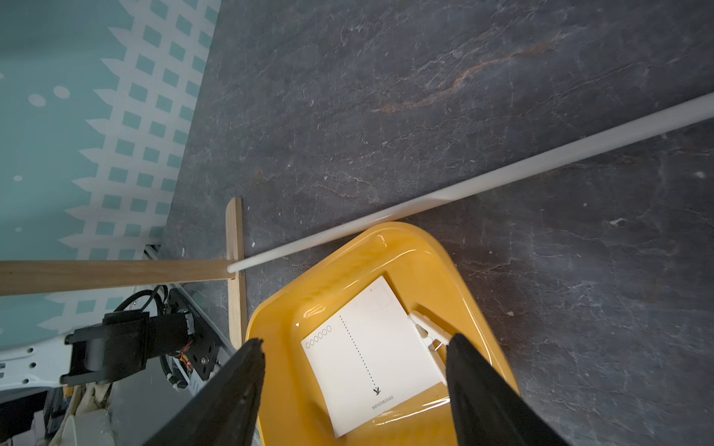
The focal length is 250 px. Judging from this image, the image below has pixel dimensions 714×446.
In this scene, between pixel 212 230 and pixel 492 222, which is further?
pixel 212 230

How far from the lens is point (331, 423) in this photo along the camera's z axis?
272mm

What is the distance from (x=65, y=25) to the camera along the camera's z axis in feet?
1.526

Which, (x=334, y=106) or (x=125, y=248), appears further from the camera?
(x=125, y=248)

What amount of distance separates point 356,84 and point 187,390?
559 mm

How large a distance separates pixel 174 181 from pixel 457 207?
0.721 metres

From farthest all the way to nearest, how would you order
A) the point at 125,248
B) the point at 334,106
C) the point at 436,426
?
the point at 125,248 > the point at 334,106 > the point at 436,426

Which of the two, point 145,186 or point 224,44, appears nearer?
point 224,44

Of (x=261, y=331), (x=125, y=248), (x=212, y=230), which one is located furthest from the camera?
(x=125, y=248)

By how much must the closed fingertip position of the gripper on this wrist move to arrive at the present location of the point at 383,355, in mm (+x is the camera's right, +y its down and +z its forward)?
(32, 81, 157)

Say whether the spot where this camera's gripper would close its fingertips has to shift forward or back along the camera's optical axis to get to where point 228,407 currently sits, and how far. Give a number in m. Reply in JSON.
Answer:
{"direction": "back", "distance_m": 0.024}

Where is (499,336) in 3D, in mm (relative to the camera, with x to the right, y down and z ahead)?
(122, 92, 205)

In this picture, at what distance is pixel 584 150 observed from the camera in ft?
0.578

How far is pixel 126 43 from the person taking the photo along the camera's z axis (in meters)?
0.535

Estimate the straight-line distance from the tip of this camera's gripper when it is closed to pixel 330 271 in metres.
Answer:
0.154

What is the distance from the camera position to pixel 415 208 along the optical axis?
9.30 inches

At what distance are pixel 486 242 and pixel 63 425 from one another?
3.297 feet

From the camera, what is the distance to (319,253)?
321mm

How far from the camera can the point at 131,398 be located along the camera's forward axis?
0.569 m

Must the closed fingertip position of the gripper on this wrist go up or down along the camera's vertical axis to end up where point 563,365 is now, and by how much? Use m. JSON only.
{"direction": "down", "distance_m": 0.051}

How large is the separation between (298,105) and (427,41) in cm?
19.8

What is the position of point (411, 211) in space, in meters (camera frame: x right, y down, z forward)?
(0.057, -0.004, 0.240)

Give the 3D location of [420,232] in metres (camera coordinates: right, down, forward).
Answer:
(0.053, 0.011, 0.189)

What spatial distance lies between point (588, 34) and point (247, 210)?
1.455ft

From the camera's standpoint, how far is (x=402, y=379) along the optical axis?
23.9 centimetres

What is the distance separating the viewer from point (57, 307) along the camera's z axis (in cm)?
55.1

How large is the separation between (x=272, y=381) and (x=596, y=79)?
389mm
